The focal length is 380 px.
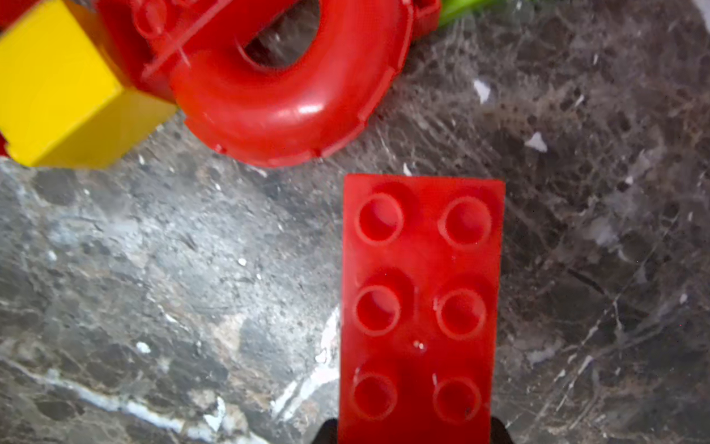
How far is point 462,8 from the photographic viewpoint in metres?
0.131

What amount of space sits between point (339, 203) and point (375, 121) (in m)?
0.033

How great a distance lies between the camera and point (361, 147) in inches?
5.84

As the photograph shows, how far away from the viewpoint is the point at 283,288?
6.21 inches

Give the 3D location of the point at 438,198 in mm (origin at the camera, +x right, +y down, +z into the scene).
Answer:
(17, -4, 74)

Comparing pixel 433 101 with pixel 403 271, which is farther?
pixel 433 101

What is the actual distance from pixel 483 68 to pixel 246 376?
0.147 metres

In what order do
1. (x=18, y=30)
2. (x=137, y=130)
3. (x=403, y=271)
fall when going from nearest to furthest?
1. (x=403, y=271)
2. (x=18, y=30)
3. (x=137, y=130)

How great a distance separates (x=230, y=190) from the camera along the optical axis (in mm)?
157

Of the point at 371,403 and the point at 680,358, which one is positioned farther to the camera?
the point at 680,358

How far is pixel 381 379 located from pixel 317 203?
88 millimetres

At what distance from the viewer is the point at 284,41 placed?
150mm

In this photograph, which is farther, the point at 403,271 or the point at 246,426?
the point at 246,426

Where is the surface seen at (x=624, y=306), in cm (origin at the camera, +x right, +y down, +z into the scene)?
(10.8, 3.2, 13.9)

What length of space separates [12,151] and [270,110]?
0.265 ft

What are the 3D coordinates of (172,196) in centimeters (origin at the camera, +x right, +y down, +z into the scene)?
(-6.9, -0.9, 16.1)

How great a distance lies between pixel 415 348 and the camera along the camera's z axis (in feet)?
0.248

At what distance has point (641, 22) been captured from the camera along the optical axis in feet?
0.423

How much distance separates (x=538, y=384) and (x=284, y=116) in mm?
135

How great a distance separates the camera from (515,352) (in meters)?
0.147

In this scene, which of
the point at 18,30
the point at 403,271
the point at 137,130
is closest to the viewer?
the point at 403,271

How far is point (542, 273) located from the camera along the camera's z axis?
14.2 centimetres

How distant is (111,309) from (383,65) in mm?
140
